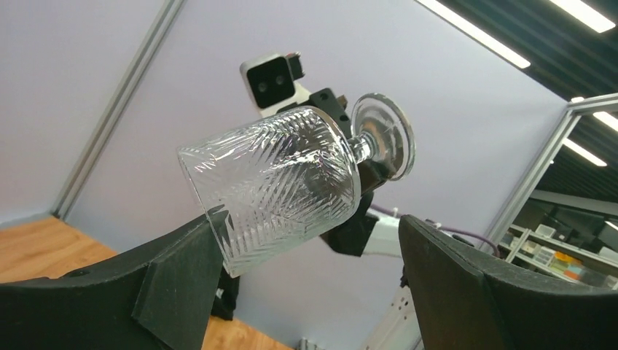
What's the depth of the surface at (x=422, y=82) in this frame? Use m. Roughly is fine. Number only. 0.82
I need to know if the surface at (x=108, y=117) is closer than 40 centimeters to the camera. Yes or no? No
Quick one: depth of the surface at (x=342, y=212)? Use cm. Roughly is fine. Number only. 15
